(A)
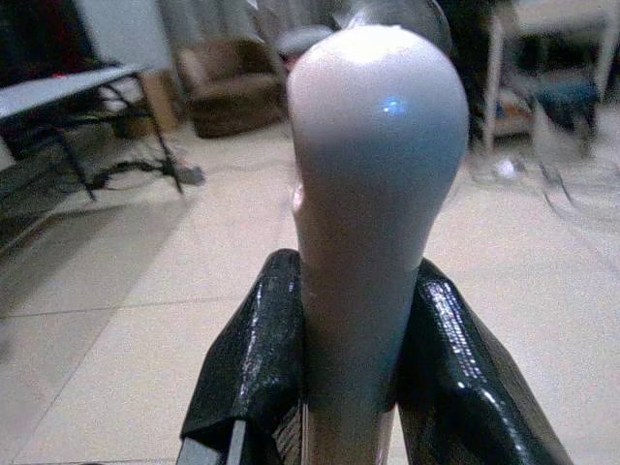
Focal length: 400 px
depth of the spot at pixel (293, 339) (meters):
0.060
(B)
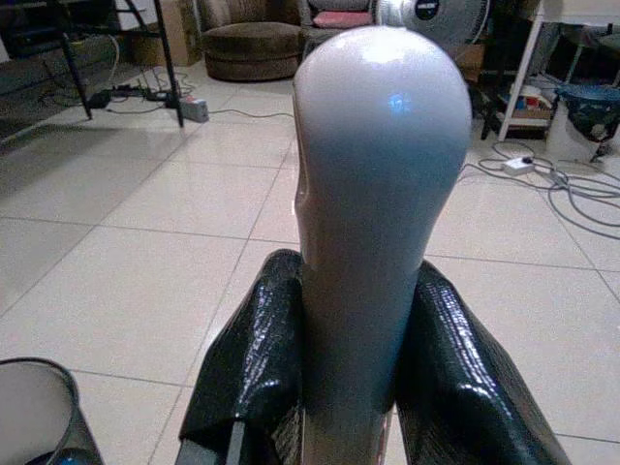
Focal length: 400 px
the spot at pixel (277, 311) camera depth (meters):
0.063
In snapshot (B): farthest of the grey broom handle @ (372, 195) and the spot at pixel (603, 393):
spot at pixel (603, 393)
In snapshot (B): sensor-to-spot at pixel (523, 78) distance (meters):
1.566
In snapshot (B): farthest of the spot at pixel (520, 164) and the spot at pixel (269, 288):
spot at pixel (520, 164)
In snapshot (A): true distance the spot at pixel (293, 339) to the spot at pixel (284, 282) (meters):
0.011
